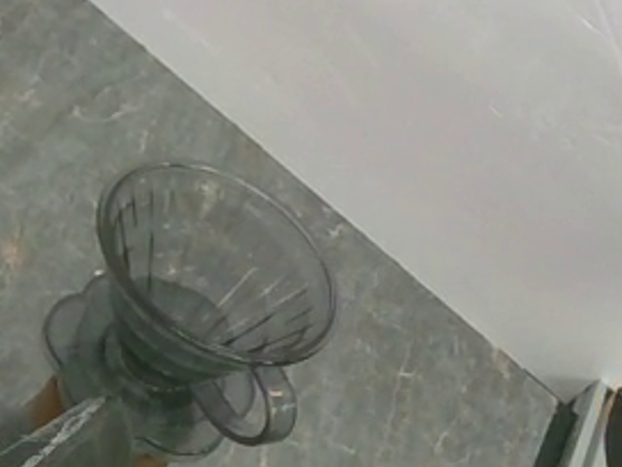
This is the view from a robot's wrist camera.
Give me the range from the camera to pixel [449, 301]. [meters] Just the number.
0.833
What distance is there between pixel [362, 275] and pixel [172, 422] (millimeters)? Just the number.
398
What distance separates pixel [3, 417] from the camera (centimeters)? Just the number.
53.9
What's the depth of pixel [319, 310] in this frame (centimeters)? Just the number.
41.2
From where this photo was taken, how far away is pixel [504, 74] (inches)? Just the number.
30.6
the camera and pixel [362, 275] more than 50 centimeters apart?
Yes.
